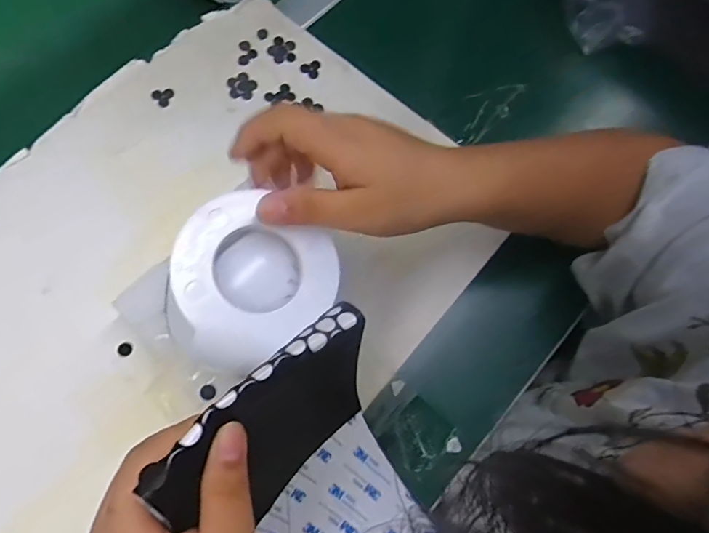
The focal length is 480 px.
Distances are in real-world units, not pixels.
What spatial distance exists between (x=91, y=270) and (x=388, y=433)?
259 mm

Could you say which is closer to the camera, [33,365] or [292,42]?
[33,365]

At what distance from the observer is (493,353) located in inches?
15.93

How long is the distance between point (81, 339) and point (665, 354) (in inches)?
15.25

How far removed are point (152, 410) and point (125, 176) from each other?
7.62 inches

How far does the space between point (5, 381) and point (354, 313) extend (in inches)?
11.01

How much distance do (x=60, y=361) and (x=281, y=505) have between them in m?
0.197

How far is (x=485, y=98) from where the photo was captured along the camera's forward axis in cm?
43.4

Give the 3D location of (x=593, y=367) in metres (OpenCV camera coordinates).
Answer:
(0.161, 0.068, 0.324)

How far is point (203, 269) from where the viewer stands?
0.243 meters

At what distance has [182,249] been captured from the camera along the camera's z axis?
0.799 feet

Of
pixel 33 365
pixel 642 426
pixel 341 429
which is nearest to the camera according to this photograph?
pixel 642 426

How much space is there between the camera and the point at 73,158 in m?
0.401

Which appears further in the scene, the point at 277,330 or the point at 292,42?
the point at 292,42

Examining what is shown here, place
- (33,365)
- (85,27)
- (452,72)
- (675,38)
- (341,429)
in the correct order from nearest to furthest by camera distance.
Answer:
1. (341,429)
2. (33,365)
3. (675,38)
4. (452,72)
5. (85,27)

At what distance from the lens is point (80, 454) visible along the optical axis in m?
0.336

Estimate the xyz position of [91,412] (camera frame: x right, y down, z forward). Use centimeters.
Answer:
(-18.7, 10.4, 34.4)

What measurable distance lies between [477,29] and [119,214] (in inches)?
16.24

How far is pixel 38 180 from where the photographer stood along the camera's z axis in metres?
0.390

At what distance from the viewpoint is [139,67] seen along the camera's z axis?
0.427 meters

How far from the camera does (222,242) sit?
0.252 metres

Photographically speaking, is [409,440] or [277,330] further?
[409,440]

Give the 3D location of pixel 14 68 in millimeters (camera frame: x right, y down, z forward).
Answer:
(-716, -415, 1014)
